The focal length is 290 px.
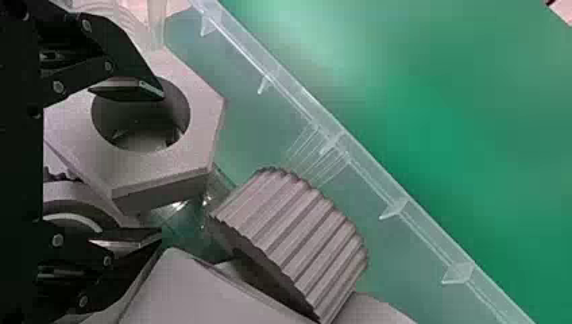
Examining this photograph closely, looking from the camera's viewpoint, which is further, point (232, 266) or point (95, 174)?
point (232, 266)

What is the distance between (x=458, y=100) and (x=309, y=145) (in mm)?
362

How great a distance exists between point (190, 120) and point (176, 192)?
0.042 metres

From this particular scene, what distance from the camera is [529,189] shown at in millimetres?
396

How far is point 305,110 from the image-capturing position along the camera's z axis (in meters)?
0.151

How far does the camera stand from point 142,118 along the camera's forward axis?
20.7 cm

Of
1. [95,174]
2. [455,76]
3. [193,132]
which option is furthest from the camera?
[455,76]

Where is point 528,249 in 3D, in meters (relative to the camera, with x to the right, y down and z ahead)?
(0.296, 0.104, 0.354)

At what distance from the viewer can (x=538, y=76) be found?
1.696 feet

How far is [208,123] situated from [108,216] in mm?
90

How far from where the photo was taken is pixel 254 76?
0.159m

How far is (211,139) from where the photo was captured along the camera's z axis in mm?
165

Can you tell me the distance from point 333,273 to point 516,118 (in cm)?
46.0

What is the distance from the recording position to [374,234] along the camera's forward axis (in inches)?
6.58

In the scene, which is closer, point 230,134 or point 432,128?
point 230,134

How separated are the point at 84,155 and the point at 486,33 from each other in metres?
0.639

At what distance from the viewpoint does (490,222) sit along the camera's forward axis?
1.155 feet

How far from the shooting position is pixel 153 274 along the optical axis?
11.8cm

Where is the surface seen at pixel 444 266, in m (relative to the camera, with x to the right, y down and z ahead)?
(0.081, 0.053, 0.150)

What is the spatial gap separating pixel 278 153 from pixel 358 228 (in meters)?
0.067

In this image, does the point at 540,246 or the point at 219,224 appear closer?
the point at 219,224

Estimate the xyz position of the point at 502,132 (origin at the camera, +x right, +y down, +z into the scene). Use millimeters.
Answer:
(317, -47, 425)

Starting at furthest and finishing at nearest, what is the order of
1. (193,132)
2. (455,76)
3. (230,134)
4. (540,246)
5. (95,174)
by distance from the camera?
(455,76) > (540,246) > (230,134) > (193,132) > (95,174)
